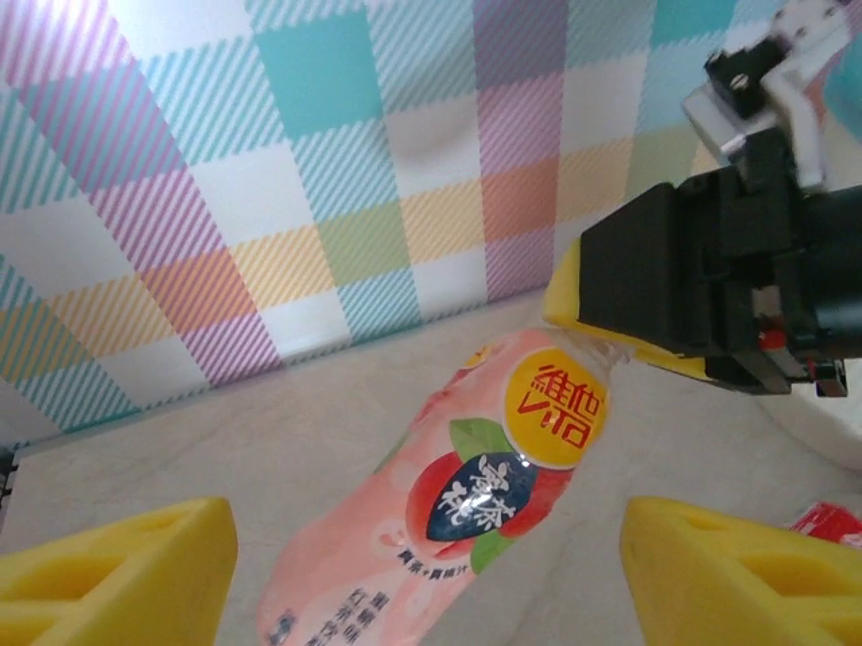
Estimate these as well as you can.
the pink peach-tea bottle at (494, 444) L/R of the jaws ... right
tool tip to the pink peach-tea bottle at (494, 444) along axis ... 9.2 cm
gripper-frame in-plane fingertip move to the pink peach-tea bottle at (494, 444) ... 2.7 cm to the right / 5.7 cm down
